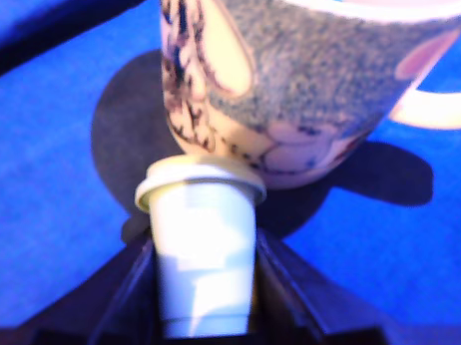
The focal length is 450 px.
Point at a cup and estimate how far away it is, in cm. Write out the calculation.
Pixel: (199, 198)
Edge pixels: (200, 156), (200, 336)
Size in the image = 336 − 156 = 180 px
Physical size ≈ 4.3 cm
Depth = focal length × physical size ÷ size in the image = 450 × 4.3 ÷ 180 = 10.8 cm
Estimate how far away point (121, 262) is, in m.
0.104
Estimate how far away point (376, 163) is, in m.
0.158
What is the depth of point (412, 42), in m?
0.088
